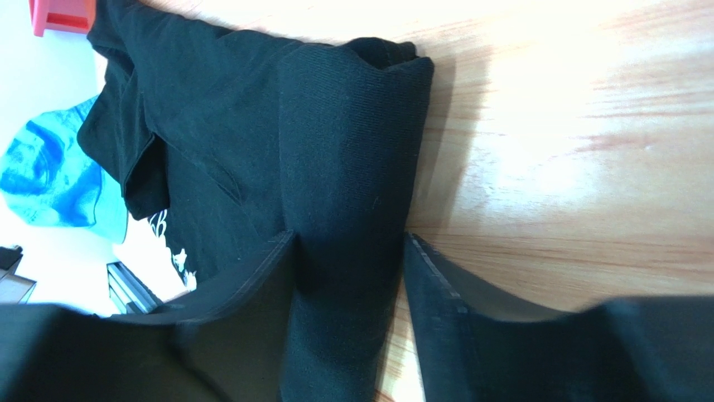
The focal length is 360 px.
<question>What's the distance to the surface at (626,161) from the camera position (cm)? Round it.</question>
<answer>Approximately 10 centimetres</answer>
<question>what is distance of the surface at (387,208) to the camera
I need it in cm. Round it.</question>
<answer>Approximately 13 centimetres</answer>
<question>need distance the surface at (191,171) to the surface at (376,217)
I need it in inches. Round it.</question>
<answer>Approximately 9 inches</answer>
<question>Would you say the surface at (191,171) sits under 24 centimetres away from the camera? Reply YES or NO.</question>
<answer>NO</answer>
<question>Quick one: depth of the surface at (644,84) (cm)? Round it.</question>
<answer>Approximately 9 centimetres</answer>
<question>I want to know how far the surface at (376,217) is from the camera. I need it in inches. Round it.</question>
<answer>Approximately 5 inches</answer>
